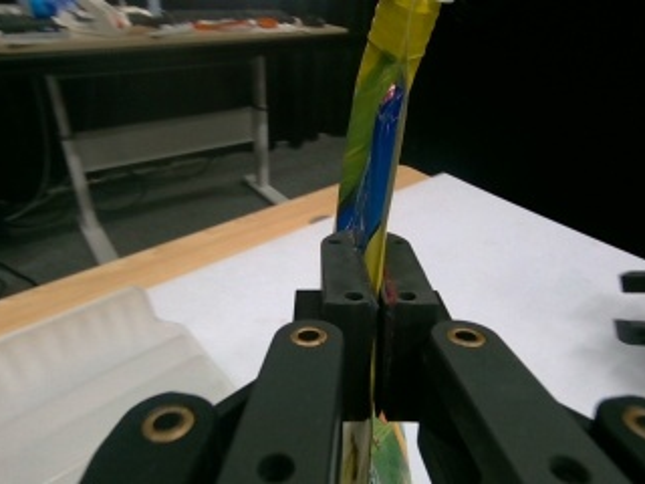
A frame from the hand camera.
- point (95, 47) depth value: 1106 millimeters.
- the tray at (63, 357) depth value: 302 millimeters.
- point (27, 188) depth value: 1754 millimeters.
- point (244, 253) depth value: 514 millimeters.
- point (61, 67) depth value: 1080 millimeters.
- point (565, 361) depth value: 400 millimeters.
